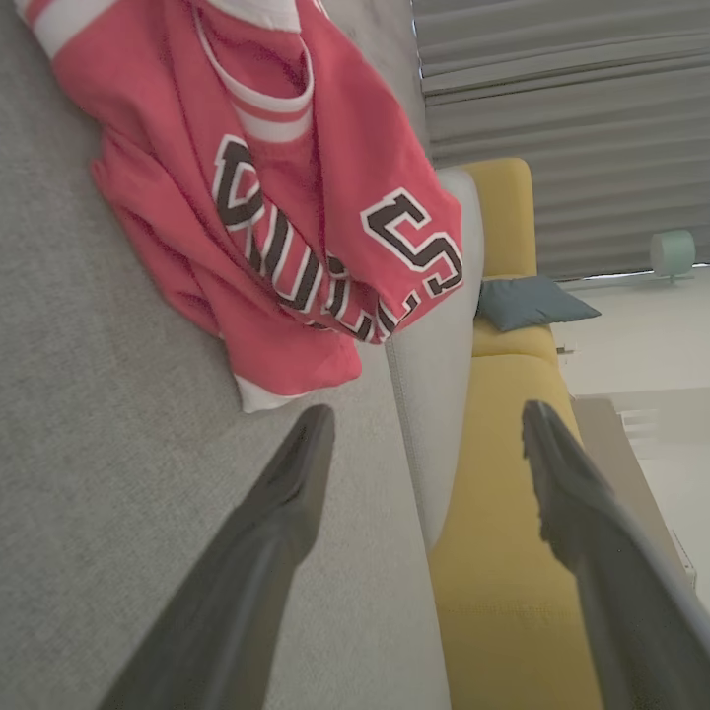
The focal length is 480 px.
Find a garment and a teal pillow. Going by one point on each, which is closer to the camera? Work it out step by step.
Garment: pixel (282, 205), depth ≈ 18.2 cm
Teal pillow: pixel (528, 302), depth ≈ 202.4 cm
Depths: 18.2 < 202.4
Closer to the camera: garment
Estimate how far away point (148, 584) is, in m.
0.165
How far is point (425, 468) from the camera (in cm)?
78.7
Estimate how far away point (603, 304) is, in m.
3.172
